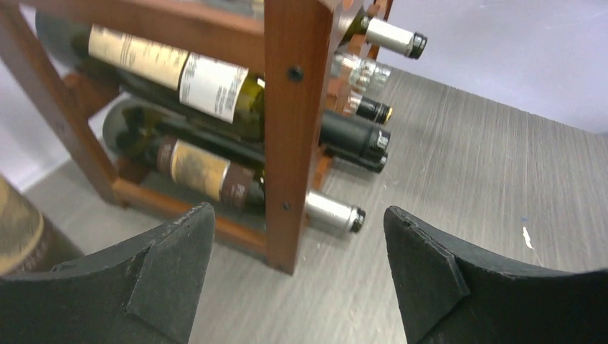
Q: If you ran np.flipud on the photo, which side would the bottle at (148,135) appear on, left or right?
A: Left.
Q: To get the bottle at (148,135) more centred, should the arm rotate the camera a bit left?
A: Yes.
